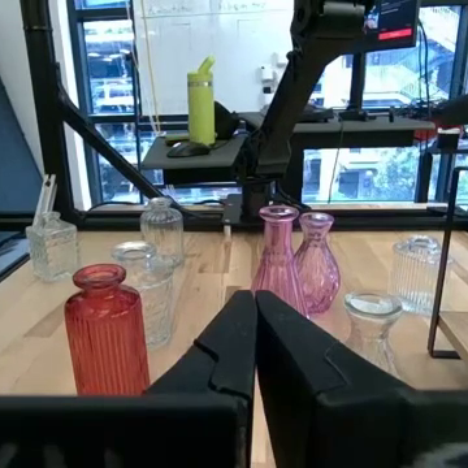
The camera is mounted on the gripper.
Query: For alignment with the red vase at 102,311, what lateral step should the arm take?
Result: left by 8.6 cm
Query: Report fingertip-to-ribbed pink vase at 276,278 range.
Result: around 27.9 cm
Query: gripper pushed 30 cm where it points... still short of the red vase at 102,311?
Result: no
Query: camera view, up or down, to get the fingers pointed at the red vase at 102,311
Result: down
